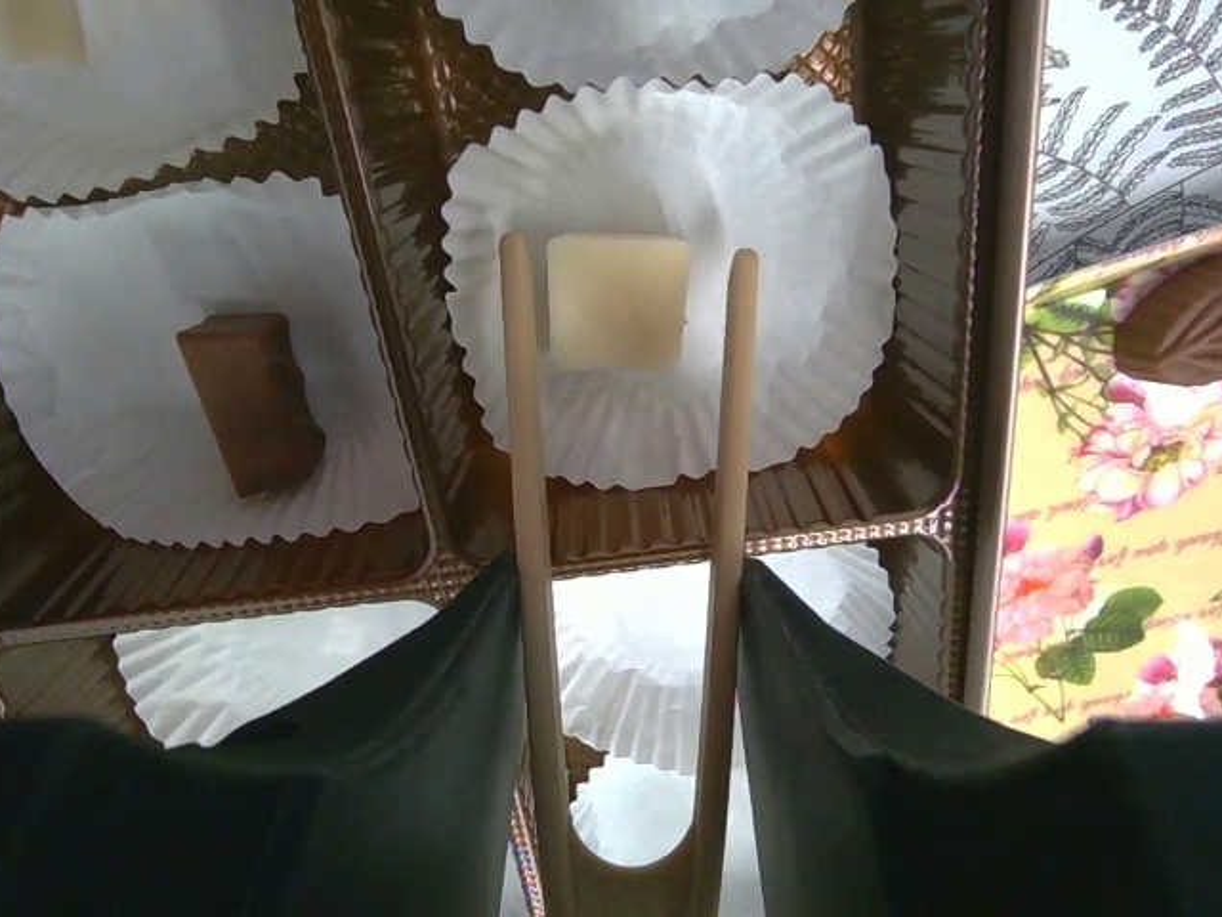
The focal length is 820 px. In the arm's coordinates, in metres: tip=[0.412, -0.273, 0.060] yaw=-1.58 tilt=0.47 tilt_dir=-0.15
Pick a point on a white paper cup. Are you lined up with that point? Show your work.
White paper cup: pixel (736, 167)
Going straight down, the gripper lands at: (634, 559)
Offset right in the image ≈ 0.021 m
Offset up in the image ≈ 0.067 m
Image right, in the arm's axes = (cos(yaw), sin(yaw)) = (cos(-1.58), sin(-1.58)) = (-0.009, -1.000)
Image up, in the arm's axes = (-sin(yaw), cos(yaw)) = (1.000, -0.009)
Move = offset right · image right + offset up · image up = 0.021 · (-0.009, -1.000) + 0.067 · (1.000, -0.009) = (0.067, -0.022) m
Target = tip + move = (0.412, -0.273) + (0.067, -0.022) = (0.479, -0.295) m
Length of the move = √(0.067² + (-0.022)²) = 0.071 m
Lined up (within 0.02 m)? 0.071 ≥ 0.02, so no
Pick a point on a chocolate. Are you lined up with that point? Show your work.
Chocolate: pixel (247, 377)
Going straight down, the gripper lands at: (634, 559)
Offset right in the image ≈ -0.074 m
Offset up in the image ≈ 0.028 m
Image right, in the arm's axes = (cos(yaw), sin(yaw)) = (cos(-1.58), sin(-1.58)) = (-0.009, -1.000)
Image up, in the arm's axes = (-sin(yaw), cos(yaw)) = (1.000, -0.009)
Move = offset right · image right + offset up · image up = -0.074 · (-0.009, -1.000) + 0.028 · (1.000, -0.009) = (0.029, 0.074) m
Target = tip + move = (0.412, -0.273) + (0.029, 0.074) = (0.441, -0.199) m
Length of the move = √(0.029² + 0.074²) = 0.079 m
Lined up (within 0.02 m)? 0.079 ≥ 0.02, so no
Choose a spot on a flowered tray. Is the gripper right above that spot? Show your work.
Flowered tray: pixel (1192, 491)
Going straight down, the gripper lands at: (634, 559)
Offset right in the image ≈ 0.143 m
Offset up in the image ≈ -0.009 m, after correcting for the viewing angle (in raw pixels, the point is above the landing spot)
Image right, in the arm's axes = (cos(yaw), sin(yaw)) = (cos(-1.58), sin(-1.58)) = (-0.009, -1.000)
Image up, in the arm's axes = (-sin(yaw), cos(yaw)) = (1.000, -0.009)
Move = offset right · image right + offset up · image up = 0.143 · (-0.009, -1.000) + (-0.009) · (1.000, -0.009) = (-0.010, -0.143) m
Target = tip + move = (0.412, -0.273) + (-0.010, -0.143) = (0.402, -0.416) m
Length of the move = √((-0.010)² + (-0.143)²) = 0.143 m
Lined up (within 0.02 m)? 0.143 ≥ 0.02, so no
